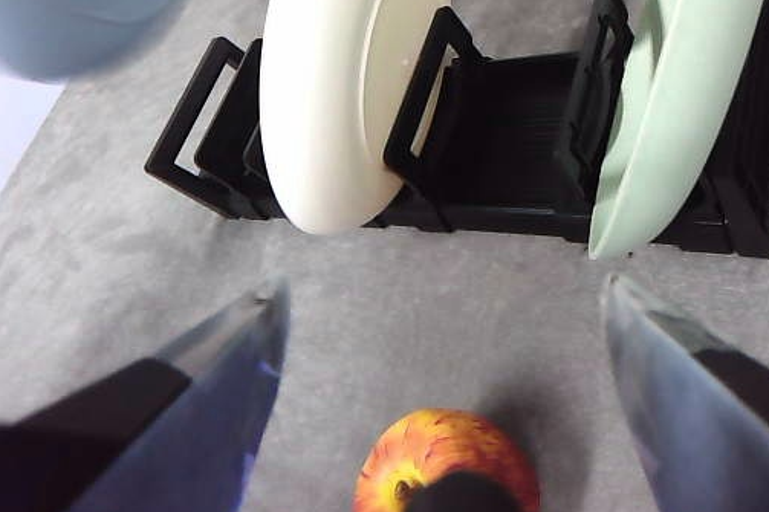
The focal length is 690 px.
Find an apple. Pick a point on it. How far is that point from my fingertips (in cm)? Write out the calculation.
Where the fingertips would meet: at (454, 327), depth ≈ 12.3 cm
Apple: at (434, 442), depth ≈ 27.6 cm
Forward = object depth - fingertip depth = 27.6 - 12.3 = 15.3 cm
Right of the fingertips ≈ -0.7 cm
Down from the fingertips ≈ 8.3 cm
Distance = √(forward² + right² + down²) = √(15.3² + (-0.7)² + 8.3²) = 17.4 cm
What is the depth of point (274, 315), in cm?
11.7
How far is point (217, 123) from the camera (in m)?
0.476
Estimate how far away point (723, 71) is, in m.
0.203
